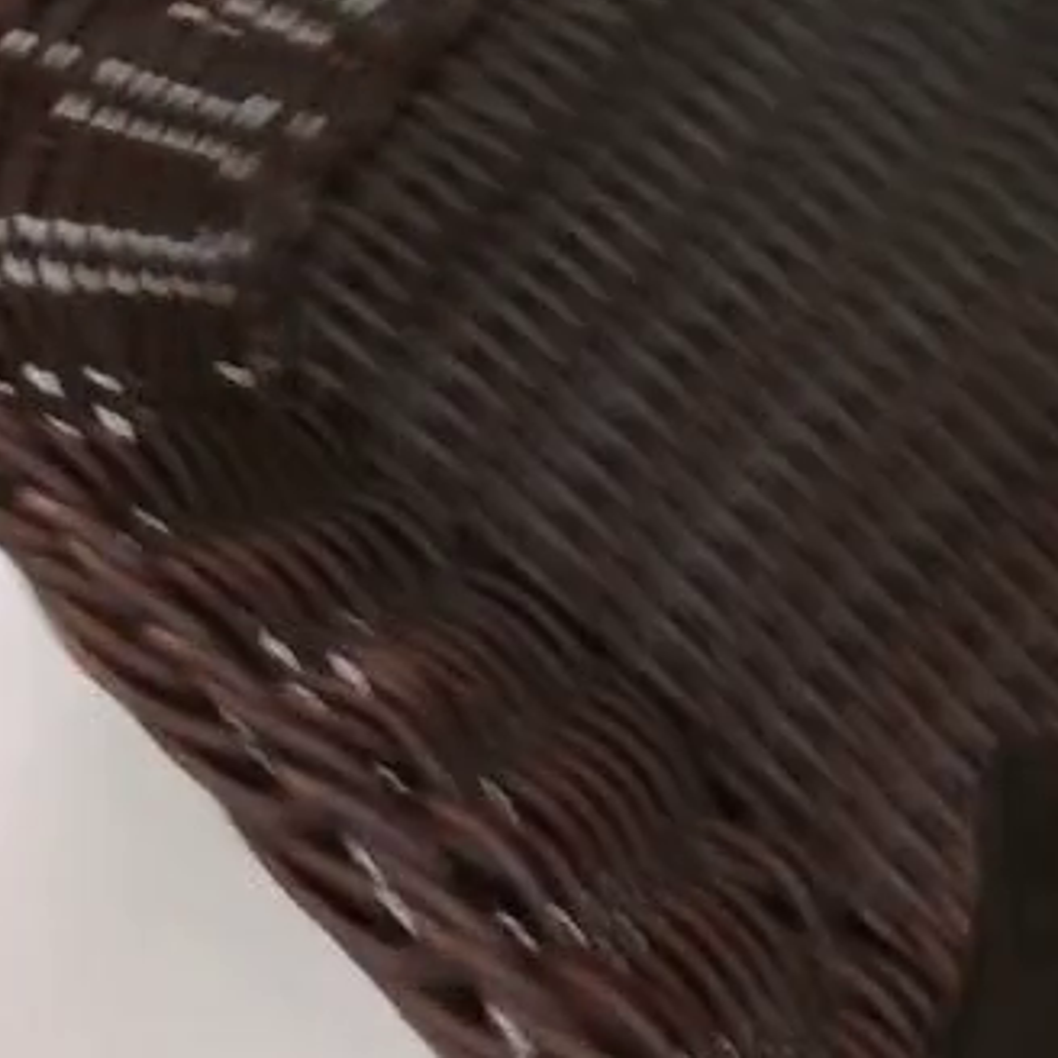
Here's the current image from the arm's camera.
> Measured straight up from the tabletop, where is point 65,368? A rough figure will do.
around 5cm
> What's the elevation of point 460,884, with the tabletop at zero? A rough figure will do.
around 5cm
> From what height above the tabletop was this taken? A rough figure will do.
around 28cm
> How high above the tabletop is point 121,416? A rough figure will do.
around 4cm
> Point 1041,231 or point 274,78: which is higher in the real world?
point 274,78
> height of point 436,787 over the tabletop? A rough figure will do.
around 5cm
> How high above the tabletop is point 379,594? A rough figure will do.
around 3cm
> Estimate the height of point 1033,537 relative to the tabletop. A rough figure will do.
around 0cm
